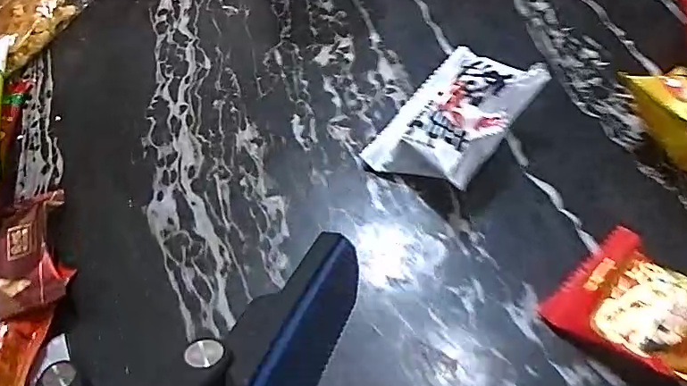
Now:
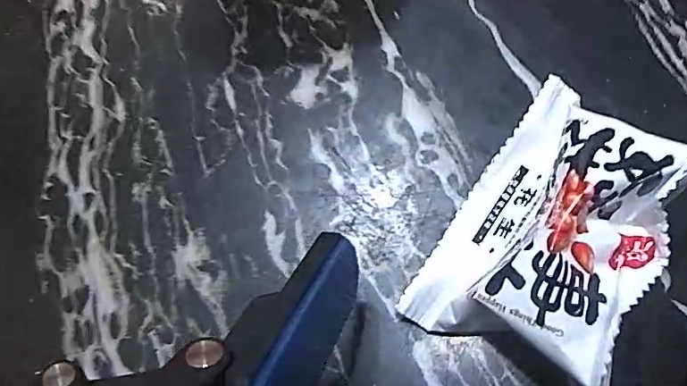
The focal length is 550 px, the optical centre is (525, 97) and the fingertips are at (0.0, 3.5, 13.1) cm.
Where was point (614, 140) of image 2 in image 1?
[482, 67]
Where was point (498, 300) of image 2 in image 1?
[411, 137]
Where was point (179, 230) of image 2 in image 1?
[241, 123]
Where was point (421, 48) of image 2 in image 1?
[393, 38]
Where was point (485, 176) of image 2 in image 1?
[417, 93]
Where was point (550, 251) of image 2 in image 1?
[439, 112]
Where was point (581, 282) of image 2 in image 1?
[455, 130]
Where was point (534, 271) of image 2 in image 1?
[431, 121]
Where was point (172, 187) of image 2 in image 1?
[239, 102]
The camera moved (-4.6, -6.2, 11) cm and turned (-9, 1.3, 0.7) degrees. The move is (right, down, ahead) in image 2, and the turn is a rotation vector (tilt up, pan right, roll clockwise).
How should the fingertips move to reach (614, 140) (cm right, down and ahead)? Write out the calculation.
Match in image 1: (482, 67)
Lens distortion: small
With the camera's turn undone = (482, 67) rotated by (9, -1.3, -0.7) degrees = (467, -21)
Parallax in y = -21 - 140 = -161 px
Pixels from centre = -21 - 97 = -118 px
Depth = (focal length · move down - pixels from centre · move ahead) / parallax = (550 · (-6.2) - (-118) · 11) / (-161) = (-3410 - (-1298)) / (-161) = -2112 / (-161) = 13.1 cm
Right of the camera = (x - centre x) · depth / focal length = (614 - 525) · 13.1 / 550 = 2.1 cm
Down from the camera = (y - centre y) · depth / focal length = (140 - 97) · 13.1 / 550 = 1.0 cm
From the fingertips = (right, down, depth) - fingertips = (2.1, 1.0, 13.1) - (0.0, 3.5, 13.1) = (2.1, -2.5, 0.0) cm
Would closing now pinch that exact spot? no
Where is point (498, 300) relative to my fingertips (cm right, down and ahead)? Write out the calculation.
Match in image 1: (411, 137)
Lens distortion: small
With the camera's turn undone = (411, 137) rotated by (9, -1.3, -0.7) degrees = (398, 52)
Parallax in y = 52 - 300 = -248 px
Pixels from centre = 52 - 97 = -45 px
Depth = (focal length · move down - pixels from centre · move ahead) / parallax = (550 · (-6.2) - (-45) · 11) / (-248) = (-3410 - (-495)) / (-248) = -2915 / (-248) = 11.8 cm
Right of the camera ≈ -0.6 cm
Down from the camera ≈ 4.6 cm
From the fingertips = (right, down, depth) - fingertips = (-0.6, 4.6, 11.8) - (0.0, 3.5, 13.1) = (-0.6, 1.1, -1.3) cm
Would closing now pinch that exact spot? yes
